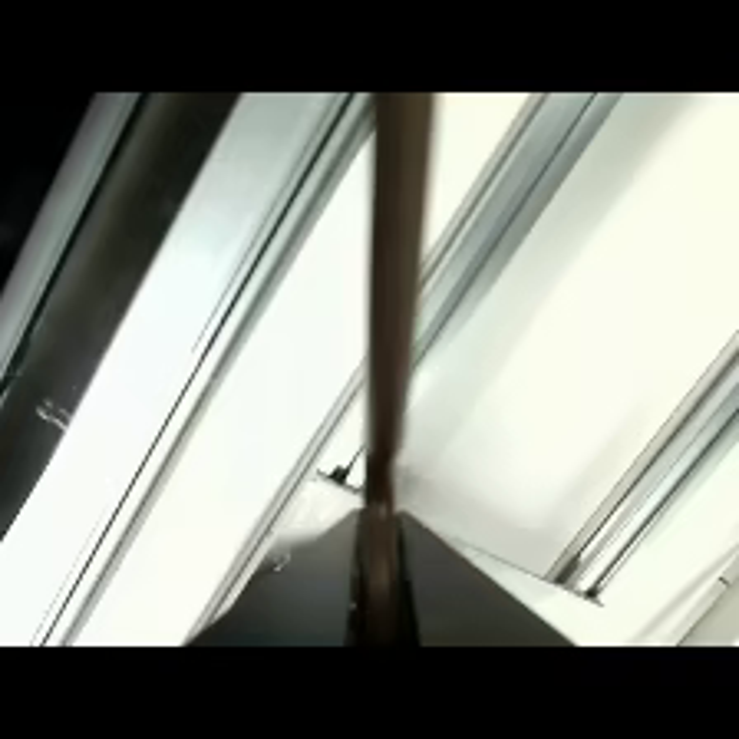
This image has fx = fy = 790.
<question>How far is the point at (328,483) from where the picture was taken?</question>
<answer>13.2 inches</answer>
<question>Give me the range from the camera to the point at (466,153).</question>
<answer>11.3 inches</answer>
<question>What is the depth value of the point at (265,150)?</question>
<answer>11.2 inches</answer>
